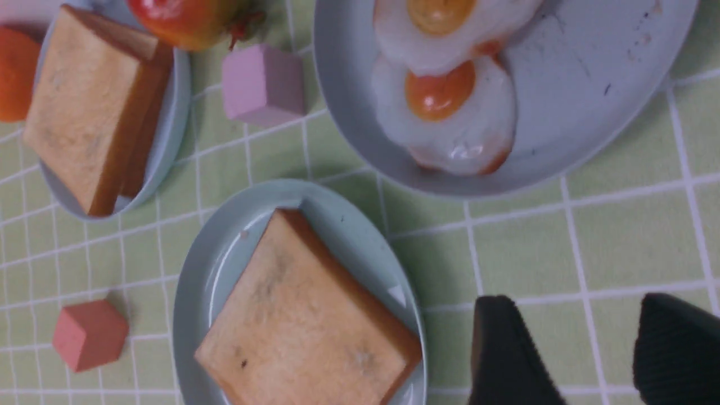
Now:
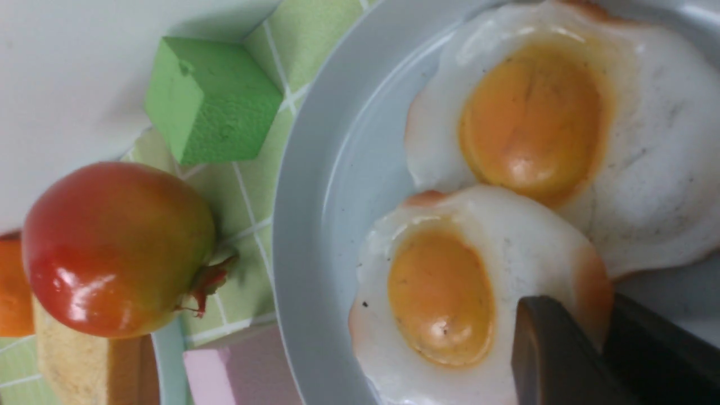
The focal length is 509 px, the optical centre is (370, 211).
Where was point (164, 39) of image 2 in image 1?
out of view
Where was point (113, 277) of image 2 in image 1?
out of view
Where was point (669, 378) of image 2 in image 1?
on the gripper
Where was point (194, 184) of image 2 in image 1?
out of view
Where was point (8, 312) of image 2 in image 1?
[5, 84]
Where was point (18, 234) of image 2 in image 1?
[25, 25]
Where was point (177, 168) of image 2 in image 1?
out of view
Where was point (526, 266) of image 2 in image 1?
out of view
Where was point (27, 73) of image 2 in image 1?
out of view
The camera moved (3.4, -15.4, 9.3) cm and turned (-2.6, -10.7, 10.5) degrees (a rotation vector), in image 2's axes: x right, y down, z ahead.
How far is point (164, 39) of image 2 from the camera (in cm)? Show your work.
Same point in image 1: out of view, so can't triangulate
Depth ~ 19.7 cm
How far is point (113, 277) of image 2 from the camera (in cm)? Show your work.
Same point in image 1: out of view, so can't triangulate
Depth ~ 19.9 cm
